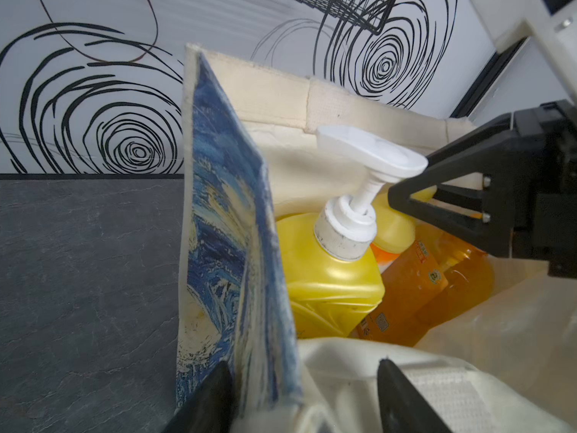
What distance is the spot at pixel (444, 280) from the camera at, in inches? The spot at pixel (444, 280) sits about 9.6 in away.
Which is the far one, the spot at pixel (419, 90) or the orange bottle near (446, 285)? It's the spot at pixel (419, 90).
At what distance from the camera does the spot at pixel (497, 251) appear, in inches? Roughly 5.6 in.
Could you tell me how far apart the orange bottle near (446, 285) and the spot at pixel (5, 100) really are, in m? Approximately 0.587 m.
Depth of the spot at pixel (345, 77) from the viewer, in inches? About 20.4 in from the camera.
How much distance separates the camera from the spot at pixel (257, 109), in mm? Close to 158 mm.
